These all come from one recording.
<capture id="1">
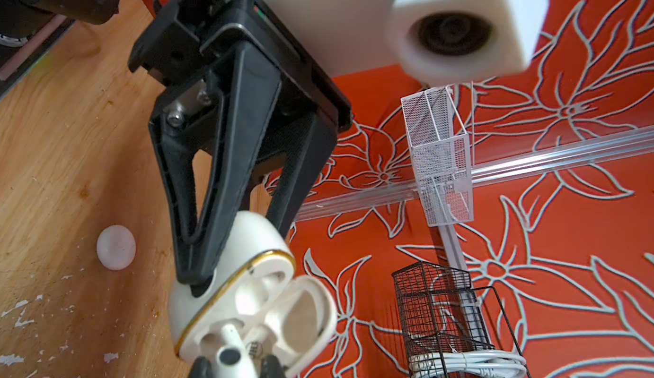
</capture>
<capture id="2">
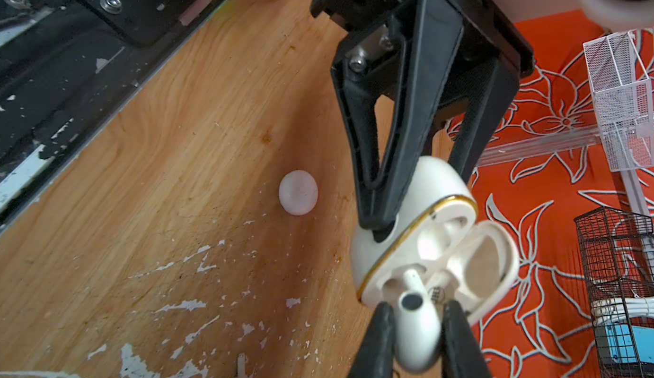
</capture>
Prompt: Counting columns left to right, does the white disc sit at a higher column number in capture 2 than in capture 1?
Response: yes

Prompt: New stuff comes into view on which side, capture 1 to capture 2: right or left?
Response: left

